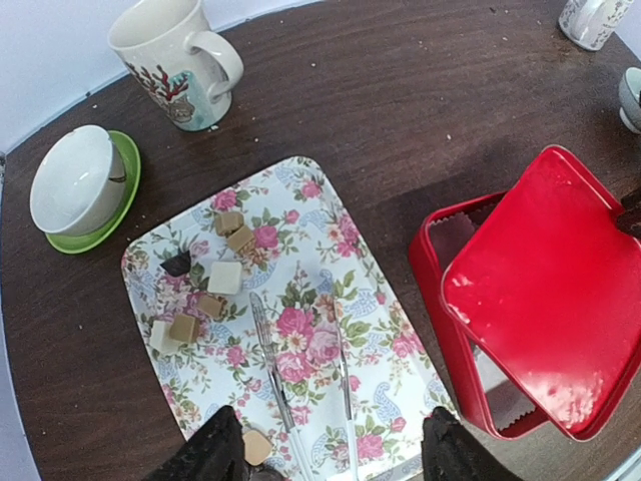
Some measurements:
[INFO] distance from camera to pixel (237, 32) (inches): 15.2
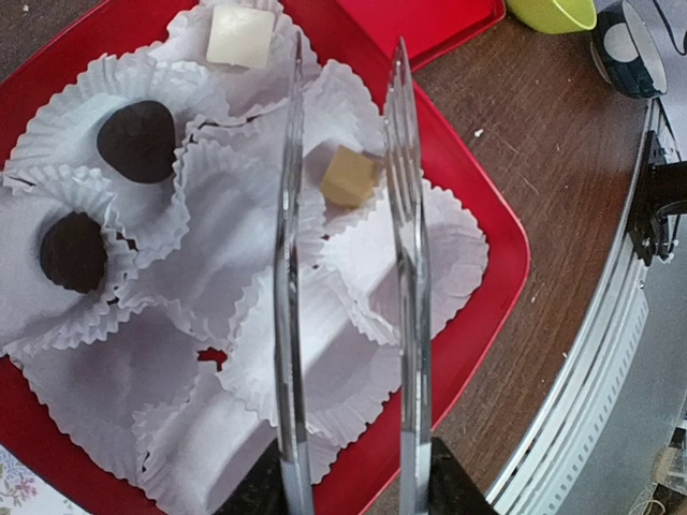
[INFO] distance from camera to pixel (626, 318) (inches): 11.8
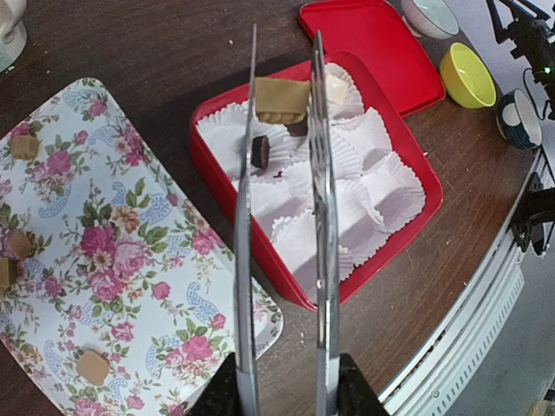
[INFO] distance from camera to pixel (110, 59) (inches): 9.0
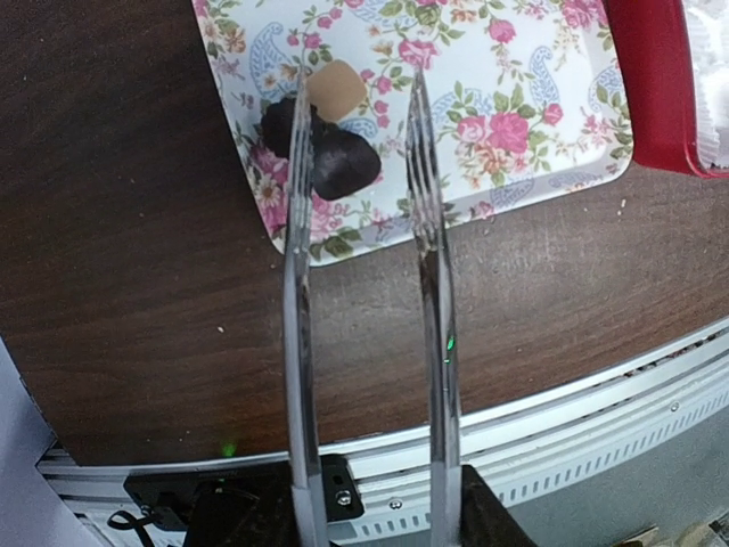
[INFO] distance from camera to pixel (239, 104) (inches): 6.6
